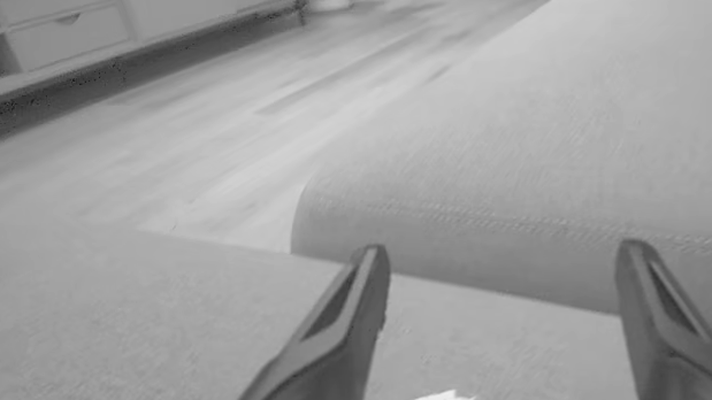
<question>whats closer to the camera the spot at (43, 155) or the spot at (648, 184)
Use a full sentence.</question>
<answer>In this photo, of the spot at (43, 155) and the spot at (648, 184), the one closer to the camera is the spot at (648, 184).</answer>
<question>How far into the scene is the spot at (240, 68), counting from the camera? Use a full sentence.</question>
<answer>Looking through the camera, the spot at (240, 68) is about 8.4 feet away.</answer>
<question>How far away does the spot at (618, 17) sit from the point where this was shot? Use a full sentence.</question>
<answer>The range from the camera to the spot at (618, 17) is 2.7 feet.</answer>
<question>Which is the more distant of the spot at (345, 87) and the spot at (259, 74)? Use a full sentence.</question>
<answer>Checking the spot at (345, 87) against the spot at (259, 74), the farther from the camera turns out to be the spot at (259, 74).</answer>
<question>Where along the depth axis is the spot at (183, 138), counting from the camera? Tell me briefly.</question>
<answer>The depth of the spot at (183, 138) is 6.1 feet.</answer>
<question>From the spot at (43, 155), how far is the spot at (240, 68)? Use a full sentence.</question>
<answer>Between the spot at (43, 155) and the spot at (240, 68), the distance is 2.8 feet.</answer>
